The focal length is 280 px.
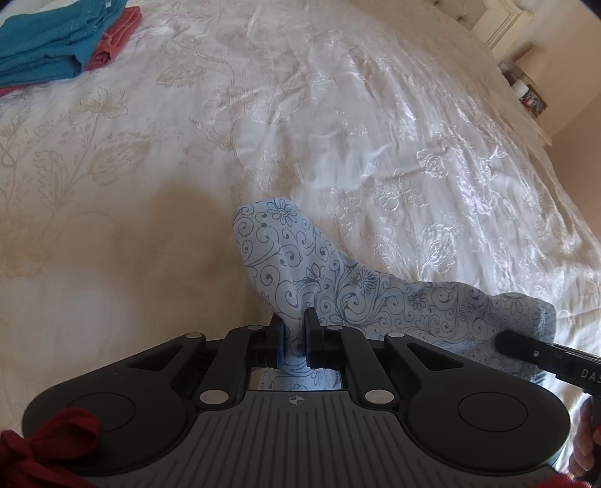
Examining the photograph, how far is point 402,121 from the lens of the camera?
352mm

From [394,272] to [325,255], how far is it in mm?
112

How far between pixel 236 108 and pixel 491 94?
35.77 inches

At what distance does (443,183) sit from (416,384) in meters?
0.328

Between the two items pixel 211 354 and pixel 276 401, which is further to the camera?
pixel 211 354

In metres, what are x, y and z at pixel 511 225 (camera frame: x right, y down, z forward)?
(0.355, -0.044, 0.361)

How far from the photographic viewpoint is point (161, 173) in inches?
8.12

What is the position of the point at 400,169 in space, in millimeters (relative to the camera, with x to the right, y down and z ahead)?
(123, -98, 306)

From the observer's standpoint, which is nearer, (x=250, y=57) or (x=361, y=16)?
(x=250, y=57)

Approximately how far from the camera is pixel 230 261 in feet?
0.660

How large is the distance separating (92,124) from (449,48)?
1.123 metres

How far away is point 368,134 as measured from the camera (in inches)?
12.20

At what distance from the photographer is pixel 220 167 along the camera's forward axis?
227 mm

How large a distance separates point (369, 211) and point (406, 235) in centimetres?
4.7

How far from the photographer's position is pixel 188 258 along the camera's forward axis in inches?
7.54

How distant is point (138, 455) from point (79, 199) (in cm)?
21.3

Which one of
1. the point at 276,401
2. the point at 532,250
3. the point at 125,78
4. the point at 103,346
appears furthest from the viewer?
the point at 532,250

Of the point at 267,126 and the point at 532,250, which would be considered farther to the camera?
the point at 532,250

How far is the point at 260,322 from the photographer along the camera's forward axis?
0.188m

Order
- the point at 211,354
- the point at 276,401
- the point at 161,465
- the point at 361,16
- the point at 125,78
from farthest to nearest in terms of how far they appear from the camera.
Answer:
the point at 361,16
the point at 125,78
the point at 211,354
the point at 276,401
the point at 161,465

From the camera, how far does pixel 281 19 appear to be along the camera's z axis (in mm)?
396

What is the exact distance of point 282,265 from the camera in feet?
0.479

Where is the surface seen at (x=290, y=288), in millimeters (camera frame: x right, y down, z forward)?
(-3, 18, 142)
